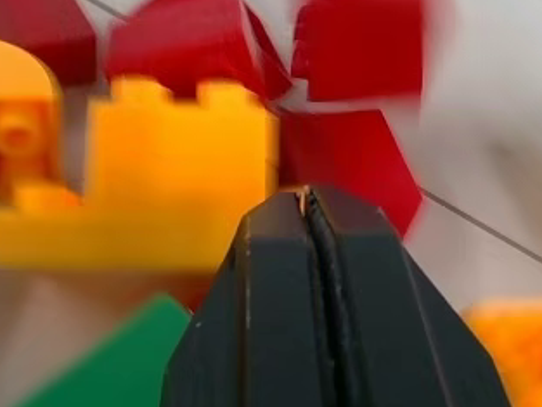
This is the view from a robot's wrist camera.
Prompt: nearer the camera? the surface at (234, 122) or the surface at (307, 87)
Response: surface at (234, 122)

Prompt: Does the surface at (167, 165) sit beyond the 200 mm mark from the camera? Yes or no?
Response: no

Prompt: How far apart, point to point, are the surface at (167, 165) and the surface at (295, 63), in millimetres? Leave out the unit.
Response: 52

Prompt: depth of the surface at (414, 194)
Report lengths in millimetres. Leave out the unit.
Response: 164

Prompt: Could you estimate how much farther the surface at (530, 146) is from the camera than the surface at (295, 63), in millimetres? Leave out the unit.
Response: 29

